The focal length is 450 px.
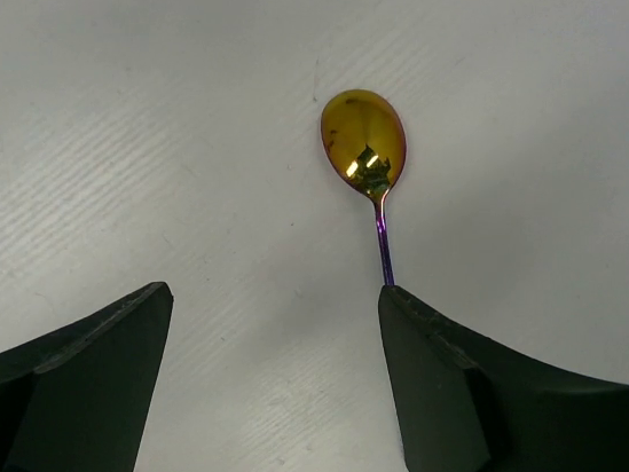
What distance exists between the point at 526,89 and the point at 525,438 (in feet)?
0.709

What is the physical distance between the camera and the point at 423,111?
8.96 inches

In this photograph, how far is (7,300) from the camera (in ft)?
0.698

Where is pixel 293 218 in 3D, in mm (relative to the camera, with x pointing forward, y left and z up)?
(225, 11, 9)

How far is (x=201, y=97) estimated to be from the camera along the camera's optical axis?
8.41 inches

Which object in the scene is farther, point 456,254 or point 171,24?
point 456,254

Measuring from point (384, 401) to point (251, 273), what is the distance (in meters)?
0.101

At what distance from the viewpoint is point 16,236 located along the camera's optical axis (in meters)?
0.210

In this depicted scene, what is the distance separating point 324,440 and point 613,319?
0.173 meters

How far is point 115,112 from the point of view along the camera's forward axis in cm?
21.0

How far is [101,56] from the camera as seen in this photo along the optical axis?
0.676 feet

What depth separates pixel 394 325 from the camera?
130mm

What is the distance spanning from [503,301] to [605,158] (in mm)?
92

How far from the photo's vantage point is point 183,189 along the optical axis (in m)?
0.217

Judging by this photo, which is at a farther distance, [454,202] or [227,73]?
[454,202]

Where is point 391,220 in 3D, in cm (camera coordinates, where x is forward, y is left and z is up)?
(23.2, -3.9, 0.8)
